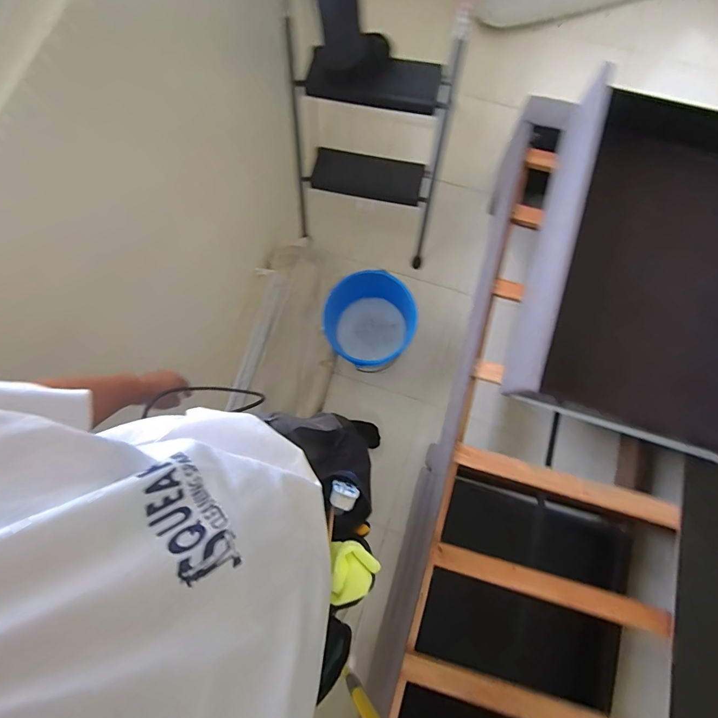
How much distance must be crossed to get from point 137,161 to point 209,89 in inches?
9.07

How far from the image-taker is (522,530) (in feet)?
3.077

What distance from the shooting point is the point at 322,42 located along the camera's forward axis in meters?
0.938

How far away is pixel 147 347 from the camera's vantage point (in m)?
0.857

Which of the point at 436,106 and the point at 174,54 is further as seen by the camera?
the point at 436,106

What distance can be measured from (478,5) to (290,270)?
1249mm

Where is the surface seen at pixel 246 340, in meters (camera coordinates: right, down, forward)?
(-0.340, -0.059, 1.215)

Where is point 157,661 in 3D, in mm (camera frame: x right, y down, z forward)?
(-88, 132, 185)

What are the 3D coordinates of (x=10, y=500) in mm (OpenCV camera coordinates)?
(-144, 58, 174)

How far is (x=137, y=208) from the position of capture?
99.9cm

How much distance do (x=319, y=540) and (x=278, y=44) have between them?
1.037m

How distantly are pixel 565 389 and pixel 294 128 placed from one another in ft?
3.448

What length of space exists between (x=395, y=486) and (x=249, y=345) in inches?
24.64

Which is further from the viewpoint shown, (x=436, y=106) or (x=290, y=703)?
(x=436, y=106)

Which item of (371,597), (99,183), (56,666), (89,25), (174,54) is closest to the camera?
(56,666)

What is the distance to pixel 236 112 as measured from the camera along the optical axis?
3.070 feet

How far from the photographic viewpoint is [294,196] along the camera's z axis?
4.013 ft

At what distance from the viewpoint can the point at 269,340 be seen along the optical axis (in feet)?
4.084

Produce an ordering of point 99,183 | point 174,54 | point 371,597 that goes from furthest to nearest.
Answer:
point 371,597
point 99,183
point 174,54

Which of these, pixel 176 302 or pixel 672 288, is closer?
pixel 176 302

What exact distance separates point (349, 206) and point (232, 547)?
1334 millimetres

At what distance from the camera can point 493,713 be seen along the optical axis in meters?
0.844

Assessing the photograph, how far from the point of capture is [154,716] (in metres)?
0.176
